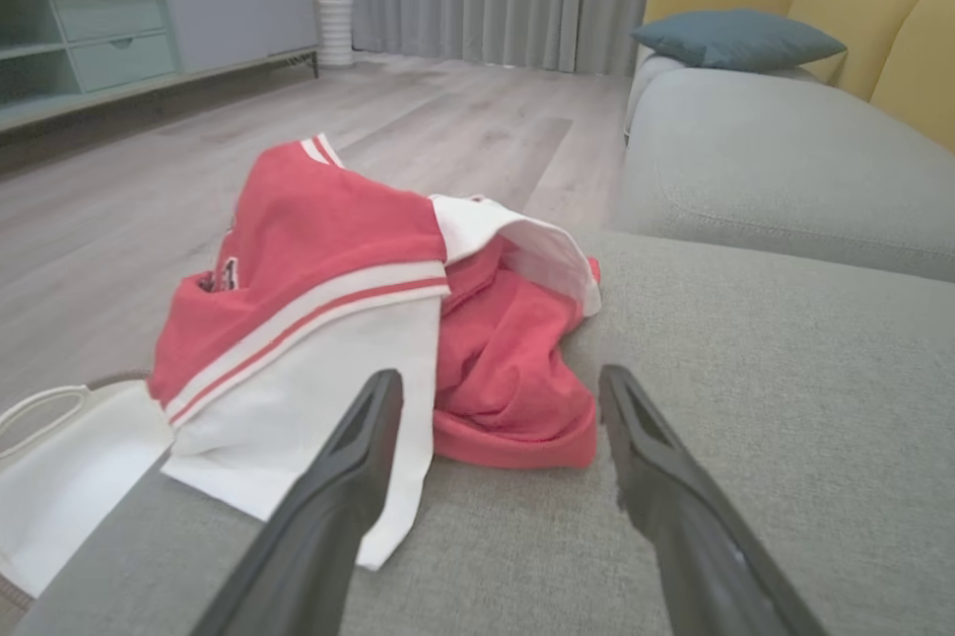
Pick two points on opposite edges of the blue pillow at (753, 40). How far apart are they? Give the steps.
True size ≈ 59.5 cm
Endpoints: (636, 40), (835, 40)
Size in pixels = 835 - 636 = 199 px
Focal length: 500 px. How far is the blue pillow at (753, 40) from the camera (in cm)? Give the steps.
Depth = focal length · true size / size in pixels = 500 · 59.5 / 199 = 149.5 cm
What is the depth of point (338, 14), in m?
2.84
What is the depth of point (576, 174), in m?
1.69
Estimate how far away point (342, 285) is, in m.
0.21
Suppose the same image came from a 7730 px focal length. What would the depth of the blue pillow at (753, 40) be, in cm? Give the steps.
Depth = focal length · true size / size in pixels = 7730 · 59.5 / 199 = 2311.2 cm
